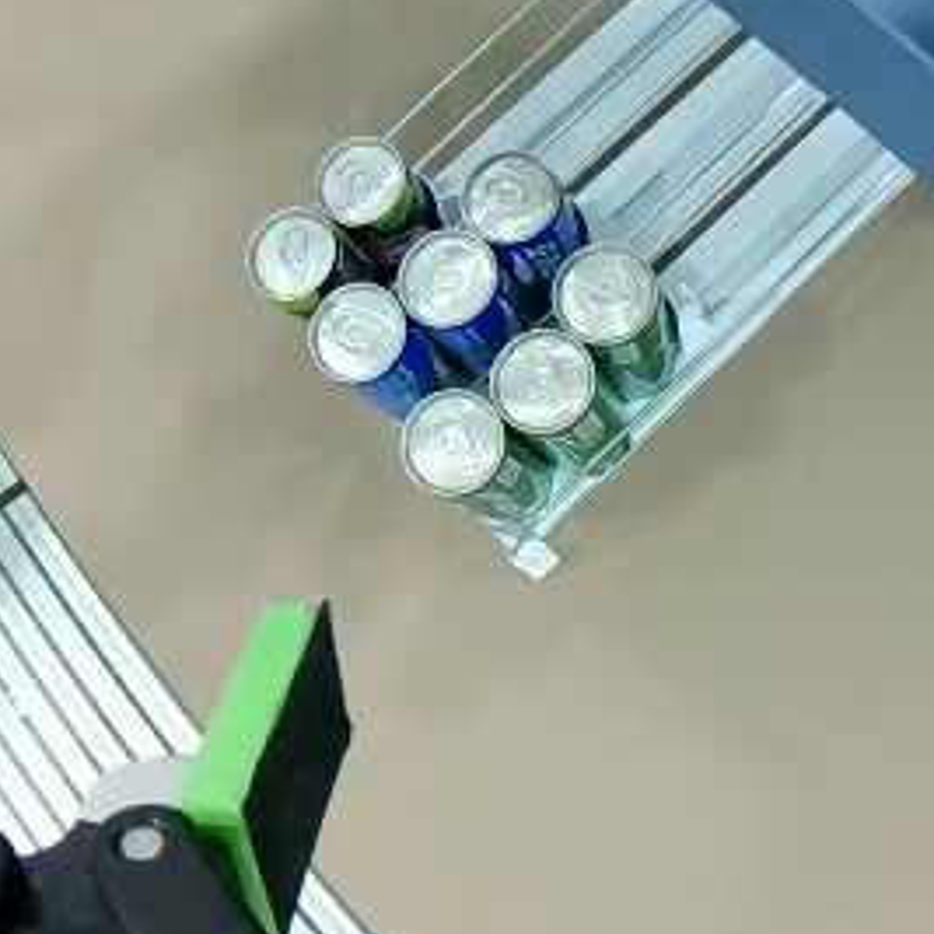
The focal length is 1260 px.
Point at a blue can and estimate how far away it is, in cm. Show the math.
Pixel: (365, 344)
Endpoints: (339, 380), (411, 324)
Span in pixels = √((411 - 339)² + (380 - 324)²) = 91 px
Real span ≈ 4.6 cm
Depth = focal length × real span / span in pixels = 1260 × 4.6 / 91 = 63.7 cm
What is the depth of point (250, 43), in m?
0.843
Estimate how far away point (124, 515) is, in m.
0.756
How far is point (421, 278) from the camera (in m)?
0.624
